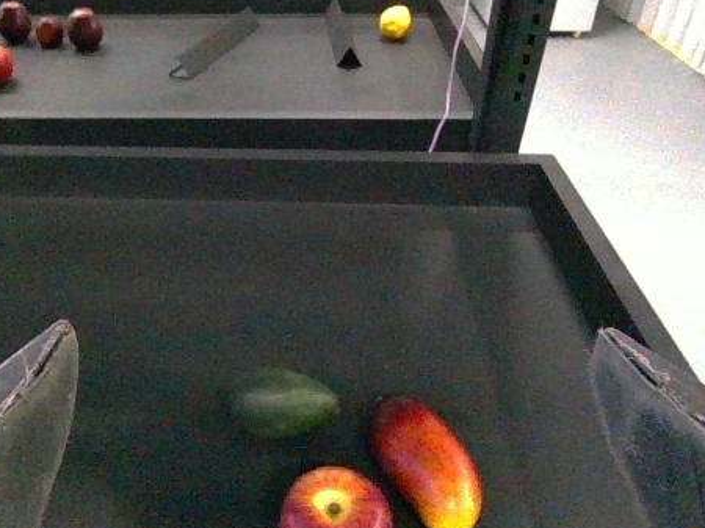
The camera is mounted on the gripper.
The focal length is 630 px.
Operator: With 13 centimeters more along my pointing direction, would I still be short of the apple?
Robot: Yes.
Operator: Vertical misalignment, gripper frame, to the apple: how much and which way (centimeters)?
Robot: 32.8 down
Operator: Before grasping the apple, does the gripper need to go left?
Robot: No.
